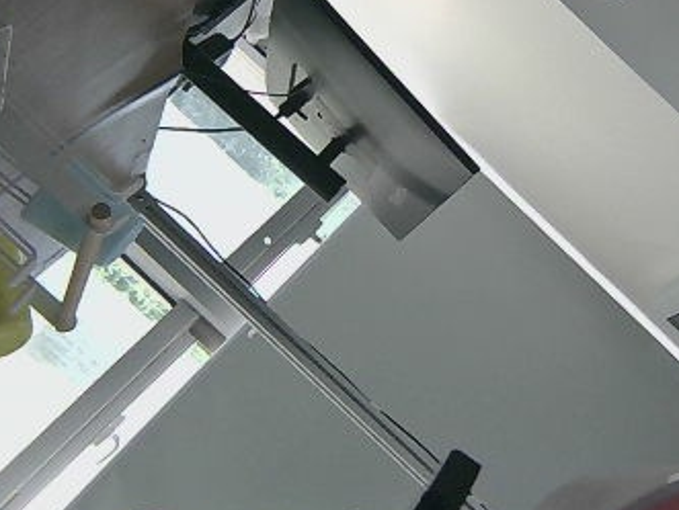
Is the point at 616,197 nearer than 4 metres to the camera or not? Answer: yes
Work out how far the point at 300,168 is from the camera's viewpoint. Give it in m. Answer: 1.28 metres
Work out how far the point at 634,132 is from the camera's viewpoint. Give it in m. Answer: 2.43 metres
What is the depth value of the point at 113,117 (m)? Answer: 1.11 metres
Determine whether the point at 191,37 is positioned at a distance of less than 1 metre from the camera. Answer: no
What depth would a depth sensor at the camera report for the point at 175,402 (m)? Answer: 2.52 metres
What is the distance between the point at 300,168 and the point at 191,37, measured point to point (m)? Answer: 0.30 metres
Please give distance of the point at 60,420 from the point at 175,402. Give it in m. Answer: 0.37 metres
